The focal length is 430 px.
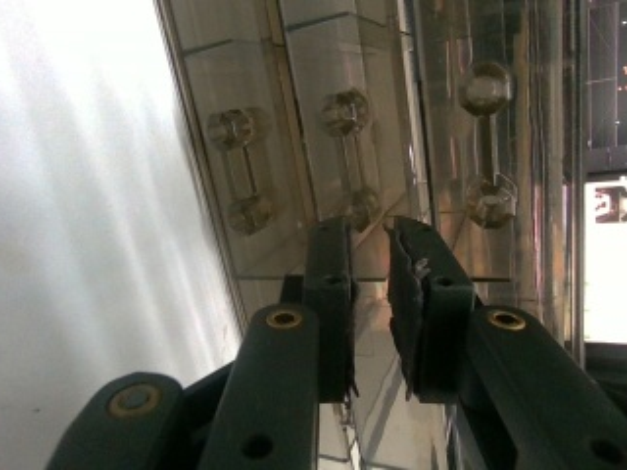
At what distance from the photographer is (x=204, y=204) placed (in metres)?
0.14

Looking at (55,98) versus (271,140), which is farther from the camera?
(271,140)

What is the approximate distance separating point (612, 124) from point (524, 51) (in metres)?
1.74

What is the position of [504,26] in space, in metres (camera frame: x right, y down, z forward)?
(0.041, -0.045, 0.089)

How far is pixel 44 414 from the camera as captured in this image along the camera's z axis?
0.09 metres

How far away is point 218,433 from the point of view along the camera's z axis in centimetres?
5.1

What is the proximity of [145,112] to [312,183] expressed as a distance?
52 millimetres

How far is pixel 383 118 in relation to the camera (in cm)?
10.7

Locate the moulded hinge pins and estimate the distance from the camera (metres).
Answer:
(241, 171), 0.124 metres

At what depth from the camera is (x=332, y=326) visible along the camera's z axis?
7.7 cm

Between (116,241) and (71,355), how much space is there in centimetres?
2.8

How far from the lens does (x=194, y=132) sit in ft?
0.42

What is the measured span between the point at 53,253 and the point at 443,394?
0.282 feet

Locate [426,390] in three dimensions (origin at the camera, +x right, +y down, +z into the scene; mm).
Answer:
(22, 30, 81)

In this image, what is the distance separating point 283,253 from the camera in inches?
4.84

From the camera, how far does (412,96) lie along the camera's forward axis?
0.336 ft

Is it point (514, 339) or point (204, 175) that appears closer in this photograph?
point (514, 339)

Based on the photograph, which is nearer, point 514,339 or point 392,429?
point 514,339
